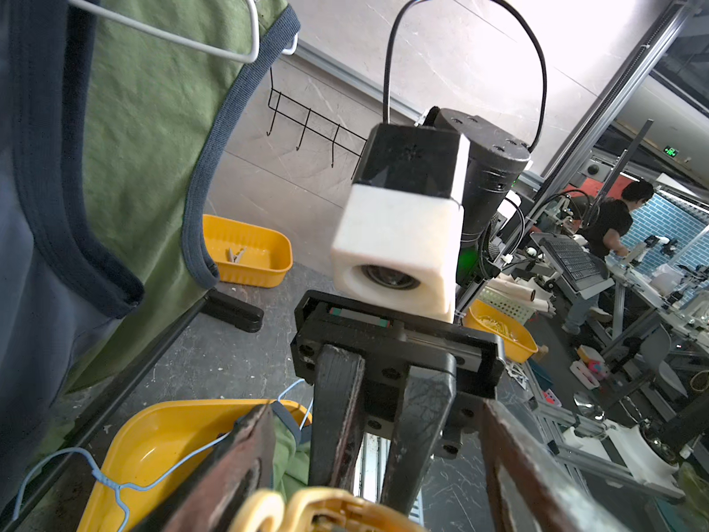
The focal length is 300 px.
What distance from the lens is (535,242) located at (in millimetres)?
749

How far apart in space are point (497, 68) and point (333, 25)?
37.1 centimetres

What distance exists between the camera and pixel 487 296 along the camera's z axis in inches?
41.32

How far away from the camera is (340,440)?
11.3cm

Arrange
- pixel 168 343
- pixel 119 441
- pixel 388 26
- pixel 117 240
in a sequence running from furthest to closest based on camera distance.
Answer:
pixel 388 26 → pixel 168 343 → pixel 119 441 → pixel 117 240

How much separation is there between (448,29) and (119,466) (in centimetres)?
86.9

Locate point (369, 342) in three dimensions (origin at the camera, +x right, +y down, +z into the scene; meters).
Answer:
(0.007, 0.030, 0.127)

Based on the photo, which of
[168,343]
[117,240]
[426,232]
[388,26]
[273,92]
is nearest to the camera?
[426,232]

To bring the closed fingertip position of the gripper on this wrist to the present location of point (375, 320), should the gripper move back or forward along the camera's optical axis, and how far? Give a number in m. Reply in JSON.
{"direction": "forward", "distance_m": 0.040}

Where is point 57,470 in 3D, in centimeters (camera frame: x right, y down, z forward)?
(-33.2, 21.5, 37.0)

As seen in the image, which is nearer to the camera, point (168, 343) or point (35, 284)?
point (35, 284)

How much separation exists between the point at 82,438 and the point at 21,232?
1.137 feet

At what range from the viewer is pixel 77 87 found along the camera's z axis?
6.46 inches

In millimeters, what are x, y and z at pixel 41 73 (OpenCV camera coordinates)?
(-148, -85, 149)

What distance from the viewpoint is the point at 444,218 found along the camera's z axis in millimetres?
81

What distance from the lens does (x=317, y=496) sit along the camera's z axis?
0.088 m

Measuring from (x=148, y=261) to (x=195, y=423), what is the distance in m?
0.258

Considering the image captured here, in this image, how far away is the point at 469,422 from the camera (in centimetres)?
14.0

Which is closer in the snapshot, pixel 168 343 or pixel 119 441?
pixel 119 441

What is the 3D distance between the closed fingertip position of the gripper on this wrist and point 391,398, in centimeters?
4.2

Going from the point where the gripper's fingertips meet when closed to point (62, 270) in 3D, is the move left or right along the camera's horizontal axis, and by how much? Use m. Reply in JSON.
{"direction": "left", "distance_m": 0.193}

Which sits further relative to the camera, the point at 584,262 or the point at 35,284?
the point at 584,262

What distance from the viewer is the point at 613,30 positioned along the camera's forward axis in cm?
56.2

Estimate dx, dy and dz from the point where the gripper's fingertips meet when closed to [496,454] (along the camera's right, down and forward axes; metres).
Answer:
(0.030, 0.000, -0.019)

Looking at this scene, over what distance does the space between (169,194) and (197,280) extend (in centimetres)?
10.0

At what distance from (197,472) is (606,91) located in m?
0.910

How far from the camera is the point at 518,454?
0.070 metres
